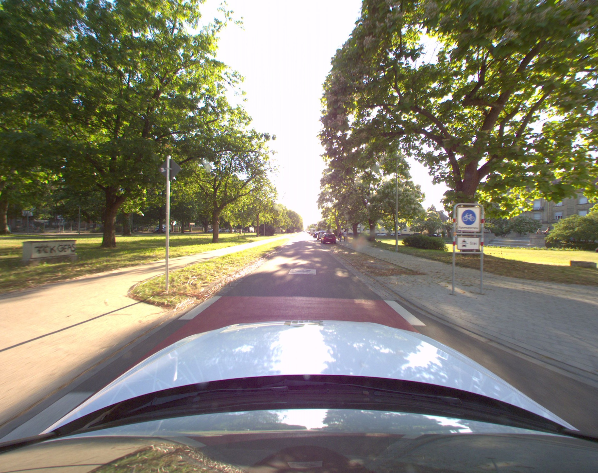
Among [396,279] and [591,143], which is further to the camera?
[591,143]

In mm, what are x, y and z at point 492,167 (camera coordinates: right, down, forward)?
(7543, -2660, 9197)

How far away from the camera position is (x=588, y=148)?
389 inches

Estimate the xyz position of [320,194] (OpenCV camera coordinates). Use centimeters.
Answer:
(526, -1004, 5800)

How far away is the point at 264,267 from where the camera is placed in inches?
395

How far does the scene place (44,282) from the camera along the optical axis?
5.76 meters

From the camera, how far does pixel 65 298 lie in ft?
15.5

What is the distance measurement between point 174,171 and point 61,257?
622 cm

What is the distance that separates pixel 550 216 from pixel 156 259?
10358cm

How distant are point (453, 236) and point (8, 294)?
31.8 ft

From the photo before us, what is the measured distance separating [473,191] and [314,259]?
8881 millimetres

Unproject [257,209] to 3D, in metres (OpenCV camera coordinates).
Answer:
(-6.73, -4.36, 39.35)

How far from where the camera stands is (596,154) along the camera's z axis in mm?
9623

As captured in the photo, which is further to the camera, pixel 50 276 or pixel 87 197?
pixel 87 197

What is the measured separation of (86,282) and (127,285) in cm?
109

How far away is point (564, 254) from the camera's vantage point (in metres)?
30.6

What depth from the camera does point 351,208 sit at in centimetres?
3348

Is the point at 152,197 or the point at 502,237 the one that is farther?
the point at 502,237

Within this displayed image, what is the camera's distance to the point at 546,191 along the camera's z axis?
8935 mm

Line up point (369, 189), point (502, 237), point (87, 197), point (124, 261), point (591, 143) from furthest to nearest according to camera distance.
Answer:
point (502, 237)
point (87, 197)
point (369, 189)
point (591, 143)
point (124, 261)

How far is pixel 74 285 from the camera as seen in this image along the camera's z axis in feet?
18.6

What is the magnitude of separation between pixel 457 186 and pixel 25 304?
16.2 metres

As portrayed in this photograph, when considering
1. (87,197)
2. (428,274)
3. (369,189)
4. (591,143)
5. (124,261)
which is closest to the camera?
(428,274)
